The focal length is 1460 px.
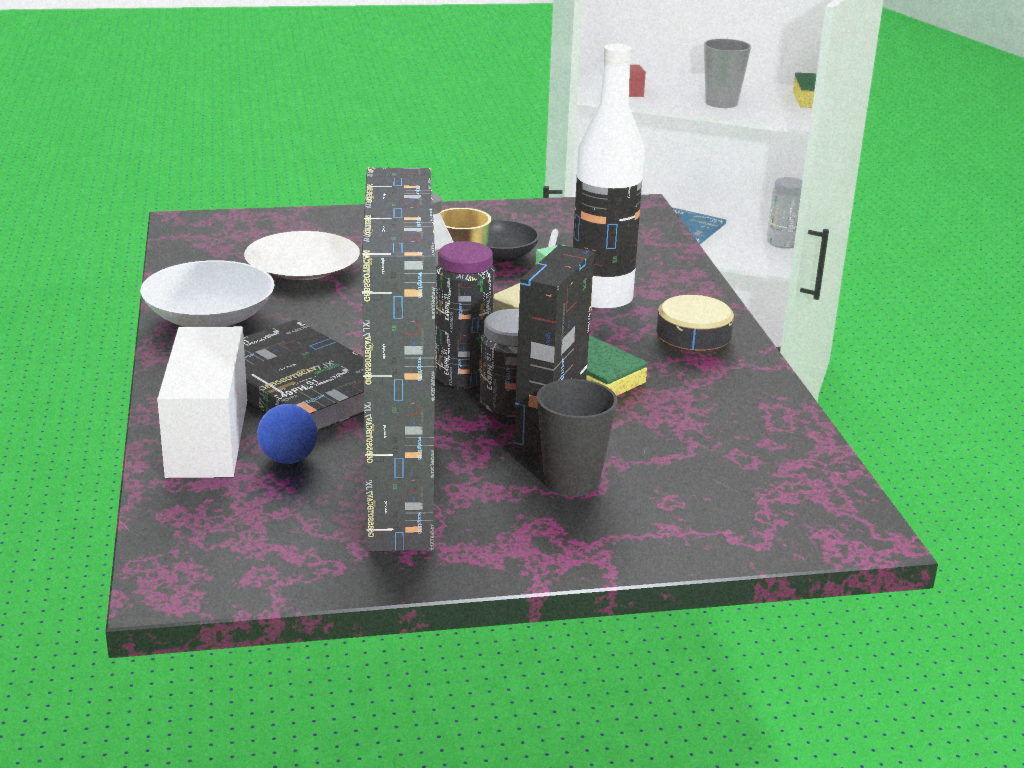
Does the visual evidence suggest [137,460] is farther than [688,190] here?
No

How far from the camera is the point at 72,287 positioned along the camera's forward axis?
11.257 feet

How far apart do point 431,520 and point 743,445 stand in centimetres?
36.1

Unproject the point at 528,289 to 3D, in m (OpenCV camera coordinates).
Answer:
(0.015, -0.087, 1.354)

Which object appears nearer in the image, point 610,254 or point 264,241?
point 610,254

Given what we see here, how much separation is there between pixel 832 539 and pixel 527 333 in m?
0.336

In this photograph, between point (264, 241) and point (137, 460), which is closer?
point (137, 460)

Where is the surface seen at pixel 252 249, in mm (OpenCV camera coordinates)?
(-321, -167, 1813)

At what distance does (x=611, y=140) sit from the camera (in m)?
1.644

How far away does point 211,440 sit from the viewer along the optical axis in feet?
4.440

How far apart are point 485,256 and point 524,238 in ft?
1.335

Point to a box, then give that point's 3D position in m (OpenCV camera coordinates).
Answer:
[399,358], at (-0.091, -0.021, 1.187)

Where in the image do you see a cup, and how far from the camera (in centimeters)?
[574, 436], 132.3 centimeters

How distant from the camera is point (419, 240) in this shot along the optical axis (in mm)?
1174

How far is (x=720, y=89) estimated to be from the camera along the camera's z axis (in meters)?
2.801

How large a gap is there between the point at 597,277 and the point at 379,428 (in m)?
0.565

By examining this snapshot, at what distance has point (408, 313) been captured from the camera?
1169 mm

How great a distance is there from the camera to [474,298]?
1.488 m

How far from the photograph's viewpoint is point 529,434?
1.423 metres
